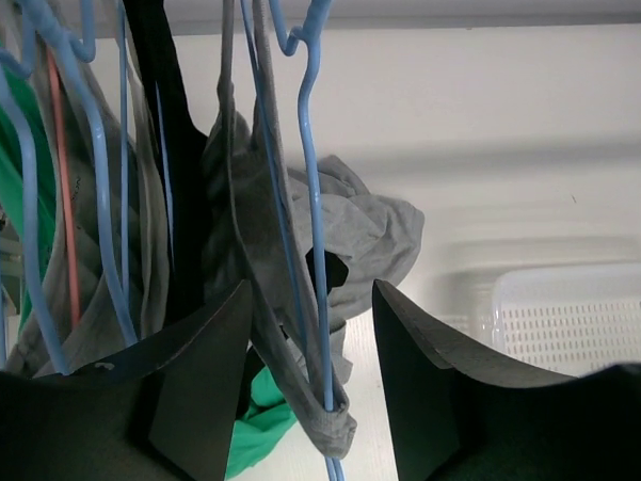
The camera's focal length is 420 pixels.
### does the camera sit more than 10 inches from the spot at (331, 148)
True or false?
true

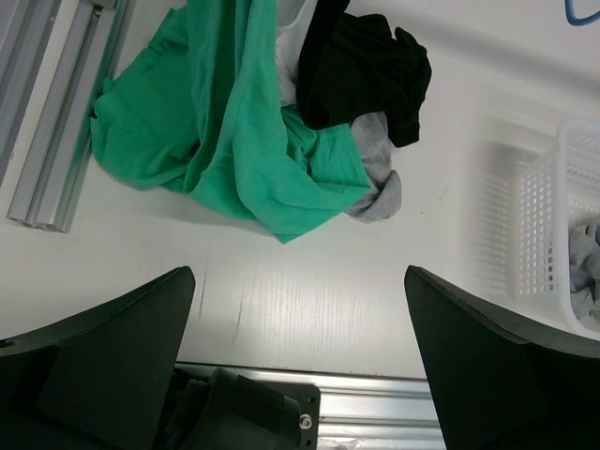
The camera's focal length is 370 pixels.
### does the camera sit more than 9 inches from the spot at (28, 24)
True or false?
true

